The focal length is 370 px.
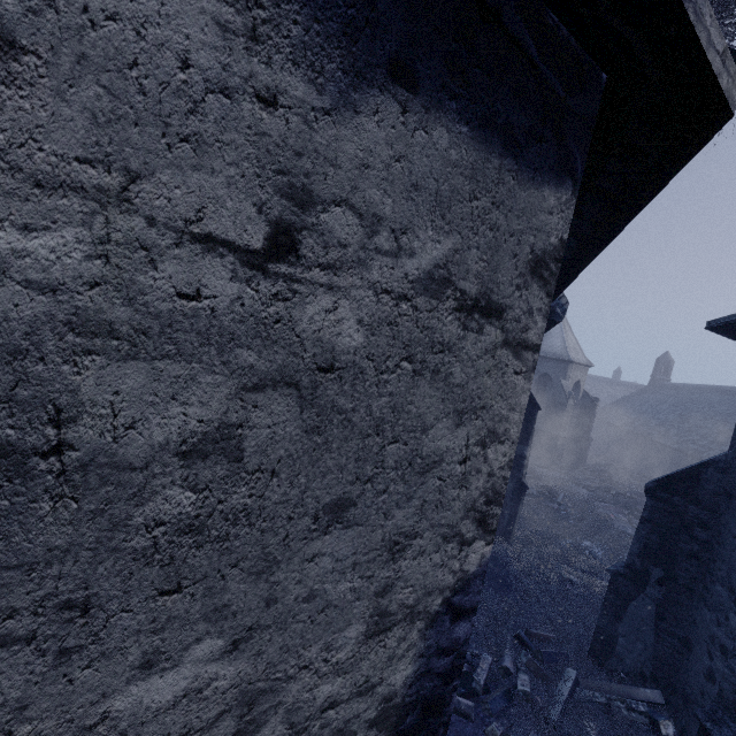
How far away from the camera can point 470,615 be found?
7.64 feet

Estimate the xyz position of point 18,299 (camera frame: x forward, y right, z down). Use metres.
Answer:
(1.03, -0.97, -0.19)

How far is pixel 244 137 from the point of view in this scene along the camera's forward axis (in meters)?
1.25

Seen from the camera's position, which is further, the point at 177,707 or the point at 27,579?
the point at 177,707

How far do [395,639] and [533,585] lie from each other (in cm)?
945

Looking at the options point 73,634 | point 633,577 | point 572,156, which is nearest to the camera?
point 73,634

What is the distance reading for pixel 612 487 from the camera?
21.8 metres

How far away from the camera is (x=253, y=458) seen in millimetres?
1441

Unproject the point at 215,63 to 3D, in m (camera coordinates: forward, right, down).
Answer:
(1.17, -0.49, -0.97)

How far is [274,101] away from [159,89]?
357 millimetres

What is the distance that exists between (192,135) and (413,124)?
899mm

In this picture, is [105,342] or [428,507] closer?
[105,342]

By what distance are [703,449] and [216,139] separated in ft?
117

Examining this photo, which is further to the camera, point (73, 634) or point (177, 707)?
point (177, 707)

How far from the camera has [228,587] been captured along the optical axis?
147cm

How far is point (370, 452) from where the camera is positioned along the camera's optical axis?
173 cm

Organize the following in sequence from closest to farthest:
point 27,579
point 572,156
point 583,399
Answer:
point 27,579 → point 572,156 → point 583,399

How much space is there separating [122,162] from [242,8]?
2.11ft

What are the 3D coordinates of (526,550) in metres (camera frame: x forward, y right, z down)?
(11.62, 4.99, 5.75)

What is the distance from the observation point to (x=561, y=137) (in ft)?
6.73

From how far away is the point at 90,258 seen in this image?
42.9 inches

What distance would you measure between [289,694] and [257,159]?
2.28 meters

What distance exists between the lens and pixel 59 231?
105 centimetres
